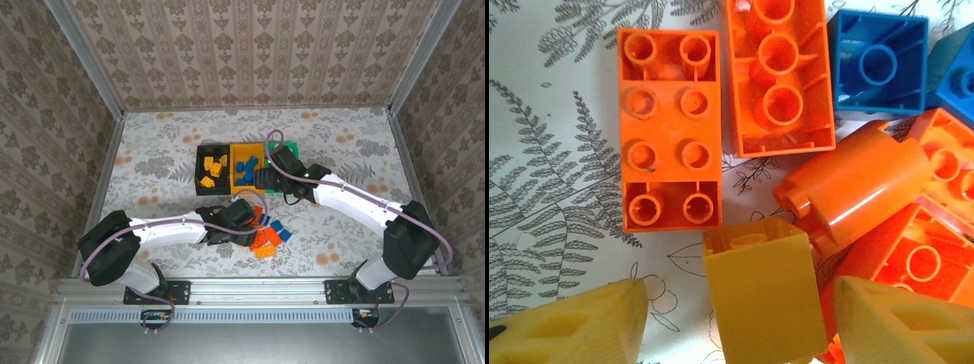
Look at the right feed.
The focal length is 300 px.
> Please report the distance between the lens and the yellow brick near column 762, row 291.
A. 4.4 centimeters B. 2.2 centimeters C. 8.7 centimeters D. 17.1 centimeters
C
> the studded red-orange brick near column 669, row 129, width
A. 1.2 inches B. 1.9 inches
A
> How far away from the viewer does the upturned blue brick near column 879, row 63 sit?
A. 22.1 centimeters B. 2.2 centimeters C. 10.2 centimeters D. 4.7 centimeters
C
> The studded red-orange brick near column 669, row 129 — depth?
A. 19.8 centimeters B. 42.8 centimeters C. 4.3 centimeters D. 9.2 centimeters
D
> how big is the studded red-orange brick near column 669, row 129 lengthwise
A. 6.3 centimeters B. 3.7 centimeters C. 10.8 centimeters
A
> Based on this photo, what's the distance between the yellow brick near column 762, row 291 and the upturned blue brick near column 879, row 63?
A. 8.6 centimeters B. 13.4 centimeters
A
